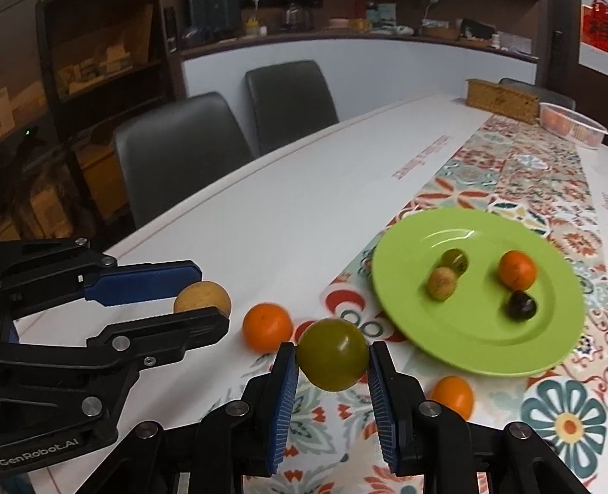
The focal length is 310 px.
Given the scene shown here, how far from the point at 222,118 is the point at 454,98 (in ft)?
2.78

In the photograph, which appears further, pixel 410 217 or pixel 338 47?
pixel 338 47

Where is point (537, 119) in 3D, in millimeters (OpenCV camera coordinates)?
(805, -477, 790)

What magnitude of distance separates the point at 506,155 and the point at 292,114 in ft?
2.57

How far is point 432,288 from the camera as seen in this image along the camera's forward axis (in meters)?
0.24

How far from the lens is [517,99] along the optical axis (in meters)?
0.74

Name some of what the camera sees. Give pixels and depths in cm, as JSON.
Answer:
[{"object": "green plate", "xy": [548, 324], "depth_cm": 20.0}, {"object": "green round fruit", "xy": [333, 359], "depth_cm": 10.0}]

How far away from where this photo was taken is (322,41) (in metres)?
1.16

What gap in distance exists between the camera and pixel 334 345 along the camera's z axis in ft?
0.33

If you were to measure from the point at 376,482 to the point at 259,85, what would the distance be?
1.12 metres

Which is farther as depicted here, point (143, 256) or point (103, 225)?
point (103, 225)

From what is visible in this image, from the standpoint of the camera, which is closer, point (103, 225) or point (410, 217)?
point (410, 217)

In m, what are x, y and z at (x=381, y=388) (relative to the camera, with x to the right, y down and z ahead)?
(0.023, 0.042, 0.083)

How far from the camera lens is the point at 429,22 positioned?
1.63m

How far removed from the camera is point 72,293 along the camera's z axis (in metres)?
0.12

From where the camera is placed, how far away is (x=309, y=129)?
113.6cm

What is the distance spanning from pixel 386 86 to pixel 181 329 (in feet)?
6.24

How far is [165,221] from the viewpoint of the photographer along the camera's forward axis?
0.42m
